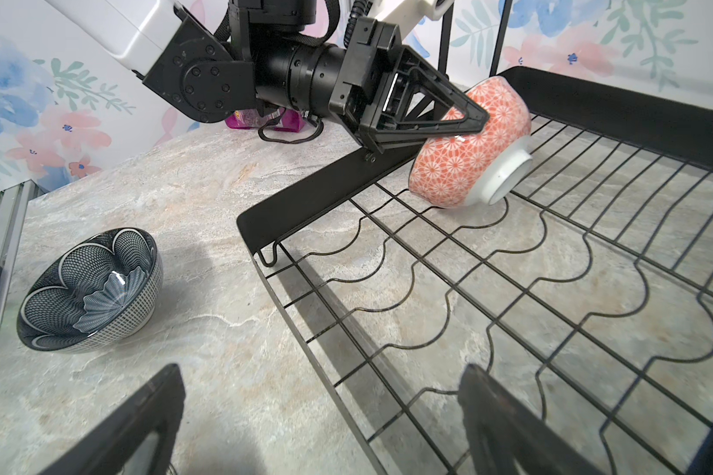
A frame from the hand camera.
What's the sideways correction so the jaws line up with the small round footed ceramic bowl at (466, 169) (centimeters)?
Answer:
10.9 cm to the right
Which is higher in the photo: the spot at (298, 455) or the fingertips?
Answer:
the fingertips
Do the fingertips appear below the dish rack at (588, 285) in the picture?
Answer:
yes
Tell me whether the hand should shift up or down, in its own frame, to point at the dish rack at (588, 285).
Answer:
down
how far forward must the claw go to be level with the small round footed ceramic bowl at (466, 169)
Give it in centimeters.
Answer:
15.7 cm
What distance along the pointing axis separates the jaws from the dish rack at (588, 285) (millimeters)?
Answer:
129 mm
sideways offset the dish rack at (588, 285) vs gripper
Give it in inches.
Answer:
8.4 in to the right
